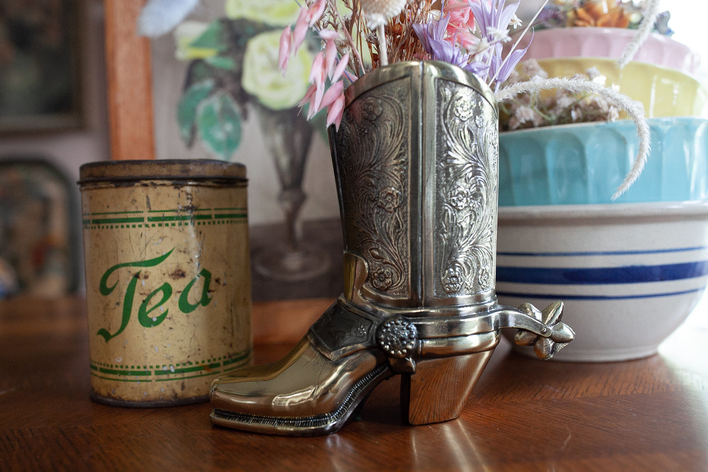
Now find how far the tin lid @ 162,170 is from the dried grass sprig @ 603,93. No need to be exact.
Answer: approx 275 mm
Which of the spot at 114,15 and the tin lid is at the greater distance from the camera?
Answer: That would be the spot at 114,15.
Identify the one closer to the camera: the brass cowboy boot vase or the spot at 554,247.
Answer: Looks like the brass cowboy boot vase.
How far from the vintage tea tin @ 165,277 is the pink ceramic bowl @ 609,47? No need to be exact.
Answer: Just about 361 mm.
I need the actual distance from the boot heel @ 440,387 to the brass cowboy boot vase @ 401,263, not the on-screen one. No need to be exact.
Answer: I get 73 mm.
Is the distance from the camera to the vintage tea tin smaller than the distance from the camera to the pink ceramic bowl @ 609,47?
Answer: yep
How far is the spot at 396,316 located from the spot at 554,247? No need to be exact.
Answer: The distance is about 176 mm.
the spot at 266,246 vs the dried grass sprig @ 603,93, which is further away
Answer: The spot at 266,246 is farther.
